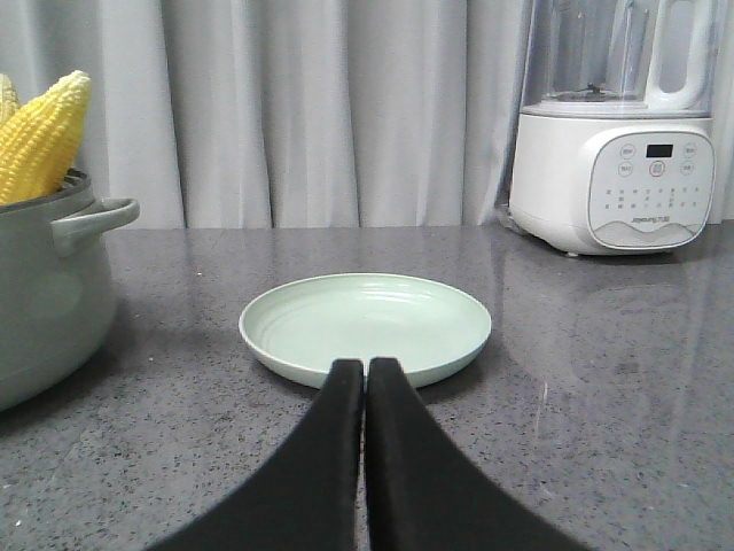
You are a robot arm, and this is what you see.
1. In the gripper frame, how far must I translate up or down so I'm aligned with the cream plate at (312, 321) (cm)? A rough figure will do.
Down 15 cm
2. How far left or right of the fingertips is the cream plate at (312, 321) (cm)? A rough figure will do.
Left 4 cm
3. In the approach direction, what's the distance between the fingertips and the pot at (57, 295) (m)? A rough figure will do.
0.23 m
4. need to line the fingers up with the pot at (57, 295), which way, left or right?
Left
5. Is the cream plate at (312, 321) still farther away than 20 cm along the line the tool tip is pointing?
Yes
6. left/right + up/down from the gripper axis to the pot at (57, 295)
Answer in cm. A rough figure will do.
Left 19 cm, down 8 cm
